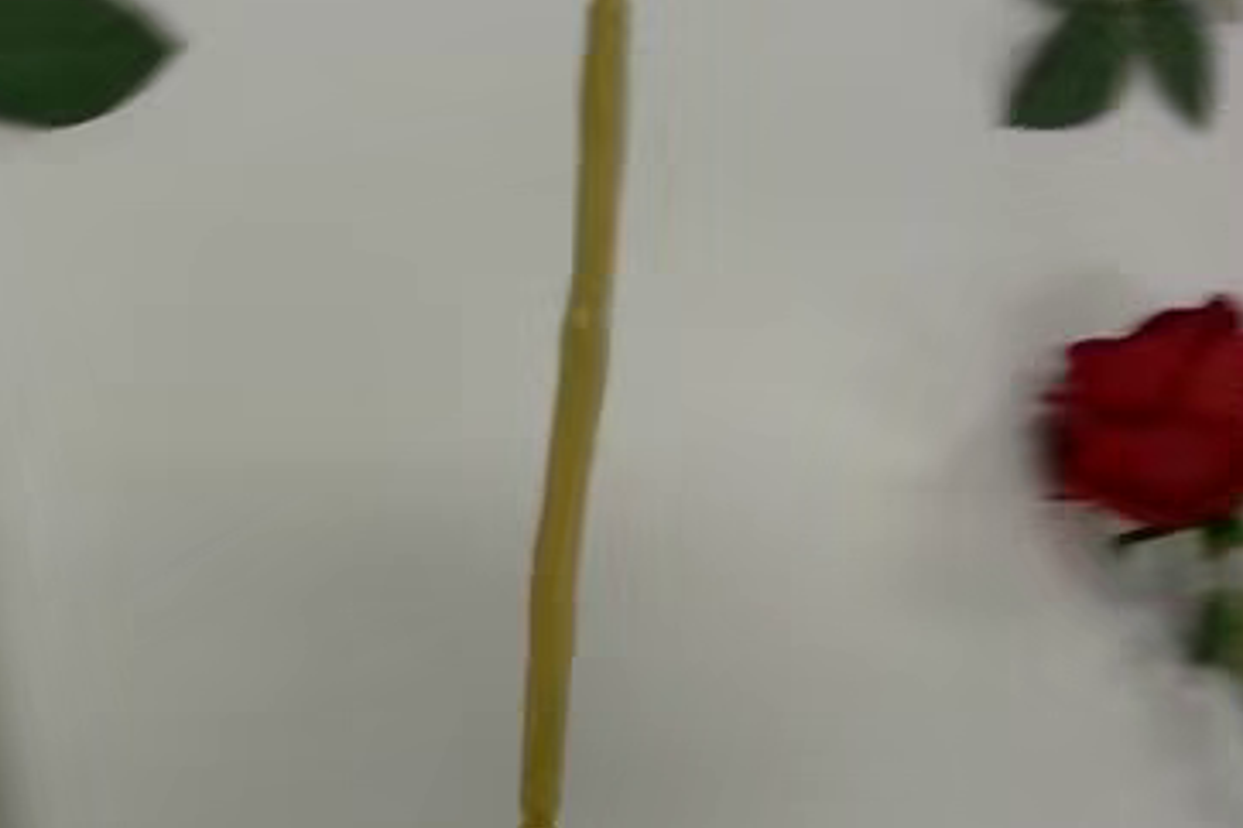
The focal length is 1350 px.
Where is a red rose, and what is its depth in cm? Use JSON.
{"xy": [1176, 419], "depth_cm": 40.0}
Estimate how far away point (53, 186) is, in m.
0.371
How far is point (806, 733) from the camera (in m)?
0.398
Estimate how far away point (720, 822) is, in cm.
38.1
